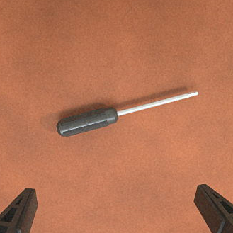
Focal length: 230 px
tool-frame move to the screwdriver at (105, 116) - Left: 0.1 inches, up: 0.9 inches and forward: 3.1 inches
